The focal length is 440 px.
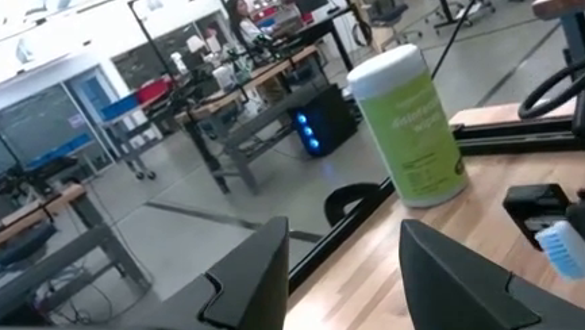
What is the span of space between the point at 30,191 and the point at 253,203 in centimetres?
175.5

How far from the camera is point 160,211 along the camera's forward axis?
4.152 m

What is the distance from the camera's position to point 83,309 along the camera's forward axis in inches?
122.14

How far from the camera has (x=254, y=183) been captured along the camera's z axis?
350.9cm

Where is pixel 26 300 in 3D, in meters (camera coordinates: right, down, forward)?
(-1.615, 0.825, 2.720)

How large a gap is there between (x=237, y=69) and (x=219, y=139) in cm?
55.7

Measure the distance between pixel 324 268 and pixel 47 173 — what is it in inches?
141.06

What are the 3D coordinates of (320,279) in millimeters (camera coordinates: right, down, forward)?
(39, 155, 594)

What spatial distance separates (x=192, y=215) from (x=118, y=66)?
173.1 cm

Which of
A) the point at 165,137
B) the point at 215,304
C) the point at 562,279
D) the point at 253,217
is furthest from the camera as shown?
the point at 165,137

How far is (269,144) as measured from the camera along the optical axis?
3599mm

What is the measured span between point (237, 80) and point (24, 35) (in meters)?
2.106

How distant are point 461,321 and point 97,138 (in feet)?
15.019

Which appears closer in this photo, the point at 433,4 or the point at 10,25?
the point at 10,25

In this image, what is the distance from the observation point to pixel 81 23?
416.2cm

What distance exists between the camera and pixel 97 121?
4238 millimetres

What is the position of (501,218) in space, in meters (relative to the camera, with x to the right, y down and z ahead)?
(0.253, 0.064, 0.514)

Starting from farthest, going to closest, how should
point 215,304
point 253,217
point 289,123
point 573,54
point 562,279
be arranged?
point 289,123 → point 253,217 → point 573,54 → point 562,279 → point 215,304

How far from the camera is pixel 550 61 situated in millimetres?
2796

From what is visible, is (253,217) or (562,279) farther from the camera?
(253,217)

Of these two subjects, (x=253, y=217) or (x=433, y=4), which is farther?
(x=433, y=4)

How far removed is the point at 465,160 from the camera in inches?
26.59

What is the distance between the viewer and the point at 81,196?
333.4cm
